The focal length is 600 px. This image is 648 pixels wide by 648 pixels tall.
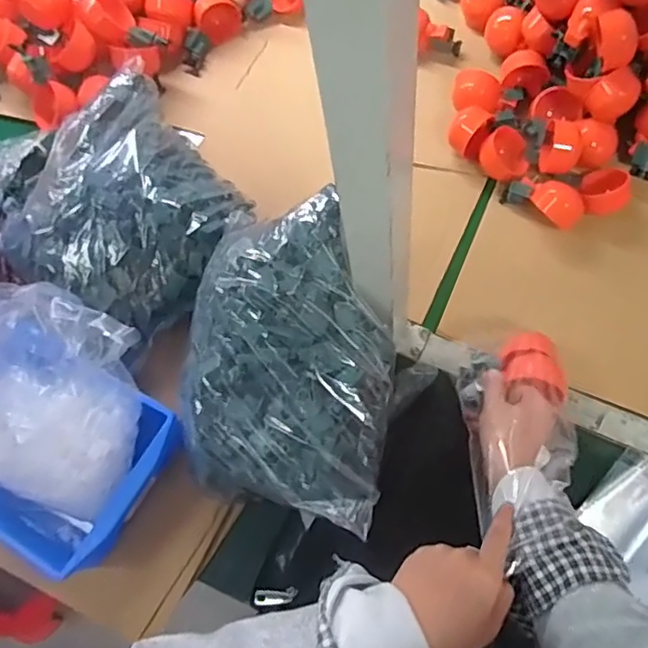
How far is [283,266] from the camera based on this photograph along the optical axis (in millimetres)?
549

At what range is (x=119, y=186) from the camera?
0.667 metres

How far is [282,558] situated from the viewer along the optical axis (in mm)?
628

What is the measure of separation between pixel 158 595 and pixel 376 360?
1.091 feet

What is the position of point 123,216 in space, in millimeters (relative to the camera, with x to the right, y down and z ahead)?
(-207, -114, 659)

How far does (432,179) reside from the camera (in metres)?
0.758

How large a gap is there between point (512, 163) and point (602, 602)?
52.8 cm

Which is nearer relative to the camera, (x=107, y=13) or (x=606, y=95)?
(x=606, y=95)

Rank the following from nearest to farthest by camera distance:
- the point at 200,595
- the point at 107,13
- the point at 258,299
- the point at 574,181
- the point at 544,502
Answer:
1. the point at 544,502
2. the point at 258,299
3. the point at 200,595
4. the point at 574,181
5. the point at 107,13

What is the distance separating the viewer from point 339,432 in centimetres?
54.2

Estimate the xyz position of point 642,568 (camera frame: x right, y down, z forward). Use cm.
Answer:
(32.0, 24.5, 58.3)

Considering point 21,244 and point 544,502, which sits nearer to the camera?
point 544,502

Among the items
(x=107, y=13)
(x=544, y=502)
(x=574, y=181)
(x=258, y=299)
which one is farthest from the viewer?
(x=107, y=13)

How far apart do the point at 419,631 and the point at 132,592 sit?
0.362 metres

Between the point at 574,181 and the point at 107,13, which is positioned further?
the point at 107,13

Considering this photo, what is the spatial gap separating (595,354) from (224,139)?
21.86 inches

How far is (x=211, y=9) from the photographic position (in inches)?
33.58

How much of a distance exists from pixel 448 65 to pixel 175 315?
50.8 cm

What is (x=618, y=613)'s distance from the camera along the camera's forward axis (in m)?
0.393

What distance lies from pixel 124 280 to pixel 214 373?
17.4 centimetres

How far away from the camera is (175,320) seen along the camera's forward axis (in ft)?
2.244

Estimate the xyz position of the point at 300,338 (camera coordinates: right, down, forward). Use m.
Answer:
(-0.019, 0.012, 0.552)

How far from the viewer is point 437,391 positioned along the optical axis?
2.132 feet
